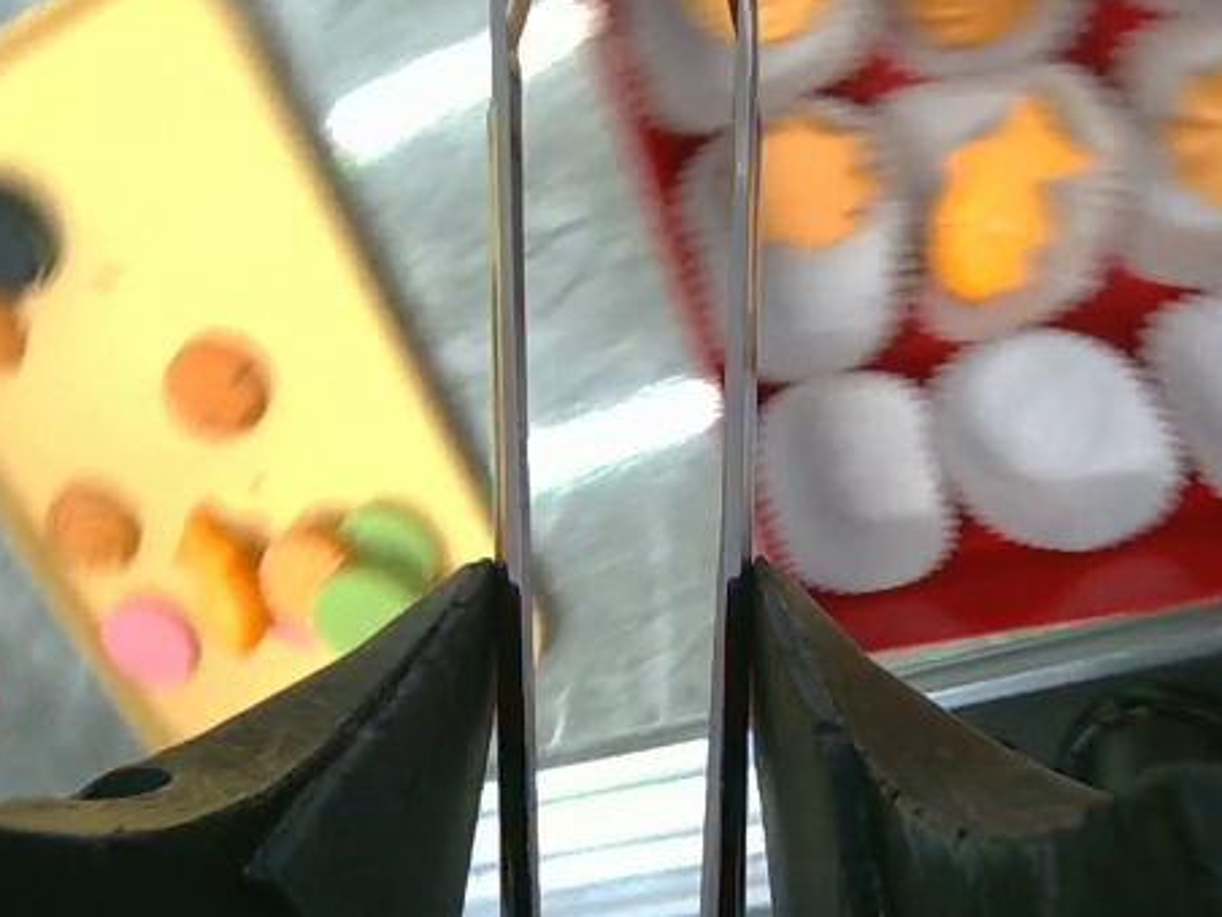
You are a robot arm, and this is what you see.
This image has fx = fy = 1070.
[request] How wide is the orange-brown cookie at (214, 382) from the gripper's point of view?
[reply] Roughly 0.044 metres
[request] Need the farther of the red tray at (1212, 553) and the yellow tray at (136, 101) from the camera.
[reply] The yellow tray
[request] Based on this photo, what's the distance between the orange-brown cookie at (214, 382) and the yellow tray at (136, 101)?
[reply] Roughly 0.107 metres
